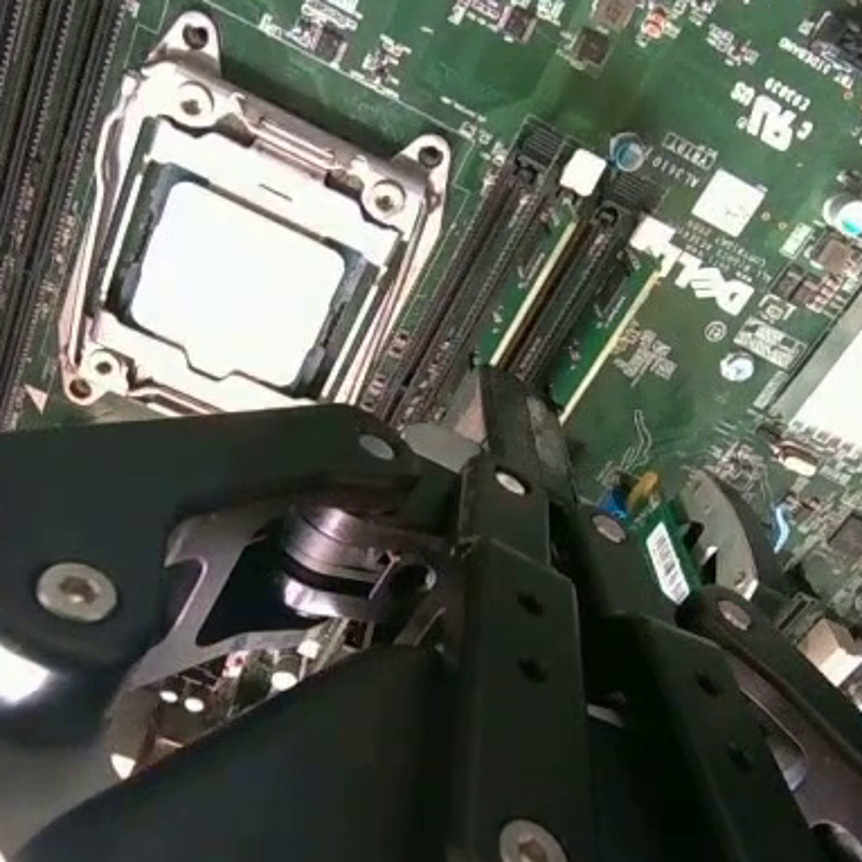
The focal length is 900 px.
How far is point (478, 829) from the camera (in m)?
0.065
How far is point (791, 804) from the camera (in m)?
0.084
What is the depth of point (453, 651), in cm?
8.8
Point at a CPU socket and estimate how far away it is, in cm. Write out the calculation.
Pixel: (253, 255)
Opposite edges: (96, 187), (395, 329)
Span in the image = √((395 - 96)² + (329 - 187)²) = 331 px
Actual span ≈ 7.6 cm
Distance = focal length × actual span / span in the image = 900 × 7.6 / 331 = 20.7 cm
